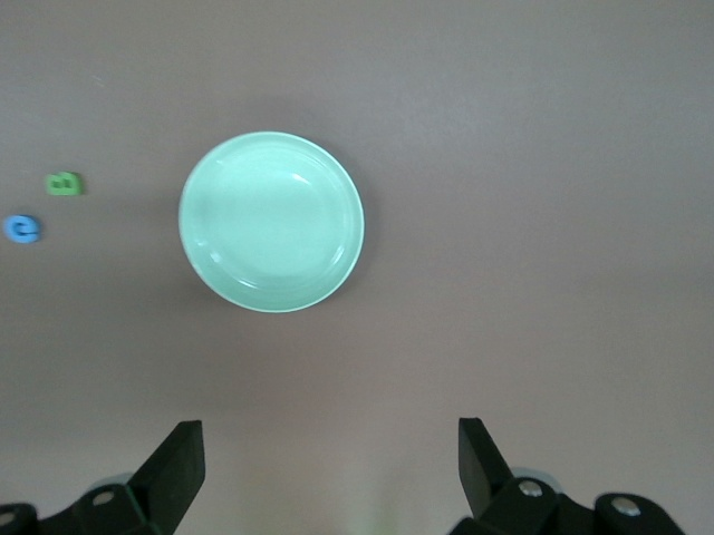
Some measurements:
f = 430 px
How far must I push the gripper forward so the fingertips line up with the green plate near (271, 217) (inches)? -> 13.2 inches
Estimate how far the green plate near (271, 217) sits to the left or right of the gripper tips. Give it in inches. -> 3.3 inches to the left
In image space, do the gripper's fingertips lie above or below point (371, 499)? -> above
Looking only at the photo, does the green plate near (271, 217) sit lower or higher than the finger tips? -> higher
